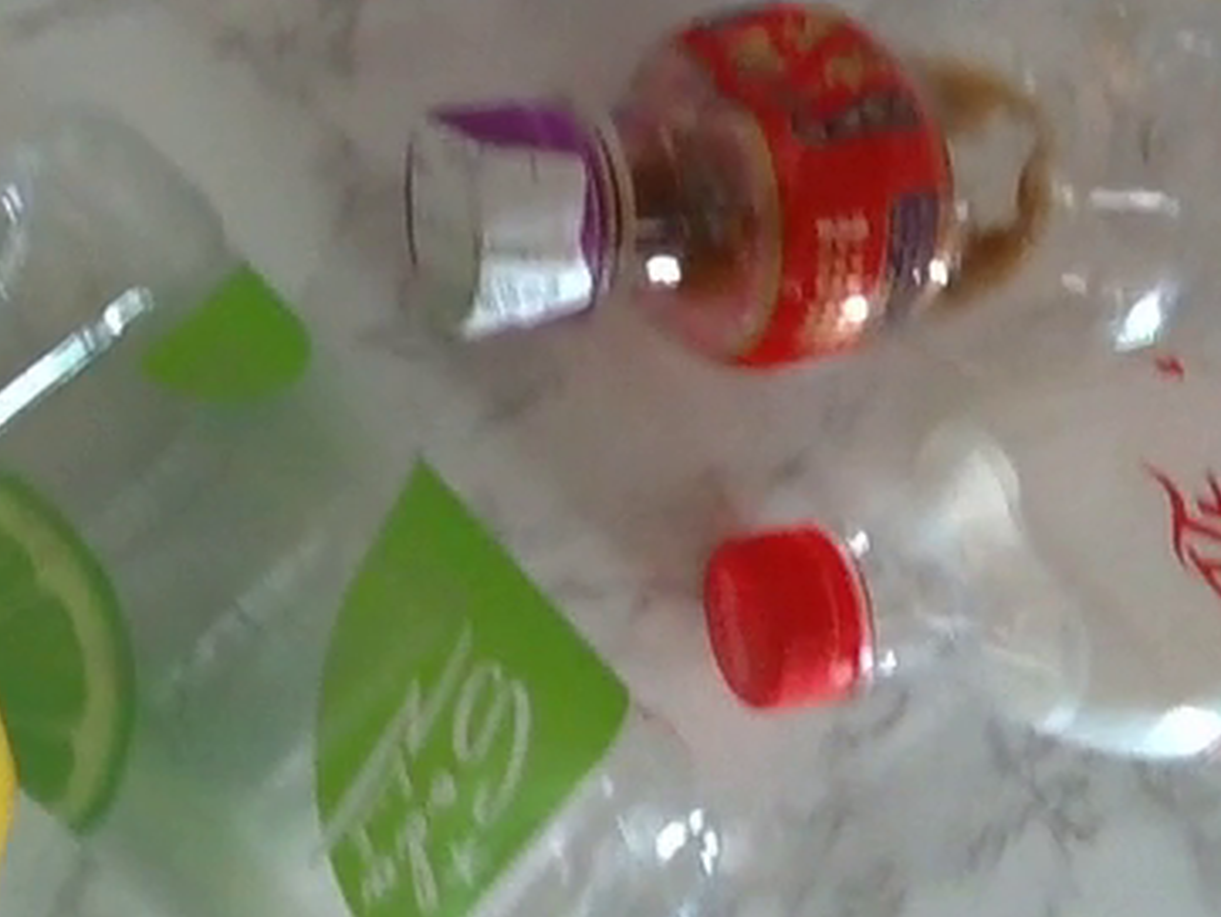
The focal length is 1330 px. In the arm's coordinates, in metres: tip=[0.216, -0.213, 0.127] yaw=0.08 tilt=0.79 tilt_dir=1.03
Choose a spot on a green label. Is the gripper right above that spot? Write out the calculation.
Green label: pixel (471, 708)
Where the gripper would land: (405, 640)
Error right in the picture ~ 0.008 m
Error up in the picture ~ -0.008 m
Picture right, in the arm's axes = (cos(yaw), sin(yaw)) = (cos(0.08), sin(0.08)) = (0.997, 0.080)
Picture up, in the arm's axes = (-sin(yaw), cos(yaw)) = (-0.080, 0.997)
Move = error right * picture right + error up * picture up = 0.008 * (0.997, 0.080) + (-0.008) * (-0.080, 0.997) = (0.009, -0.007) m
Target = tip + move = (0.216, -0.213) + (0.009, -0.007) = (0.225, -0.220) m
Length of the move = sqrt(0.009**2 + (-0.007)**2) = 0.011 m
Lined up (within 0.02 m)? 0.011 < 0.02, so yes
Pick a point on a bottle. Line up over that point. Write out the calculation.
Bottle: pixel (1171, 549)
Where the gripper would land: (405, 640)
Error right in the picture ~ 0.150 m
Error up in the picture ~ 0.004 m
Picture right, in the arm's axes = (cos(yaw), sin(yaw)) = (cos(0.08), sin(0.08)) = (0.997, 0.080)
Picture up, in the arm's axes = (-sin(yaw), cos(yaw)) = (-0.080, 0.997)
Move = error right * picture right + error up * picture up = 0.150 * (0.997, 0.080) + 0.004 * (-0.080, 0.997) = (0.149, 0.016) m
Target = tip + move = (0.216, -0.213) + (0.149, 0.016) = (0.365, -0.197) m
Length of the move = sqrt(0.149**2 + 0.016**2) = 0.150 m
Lined up to begin with (within 0.02 m)? 0.150 >= 0.02, so no
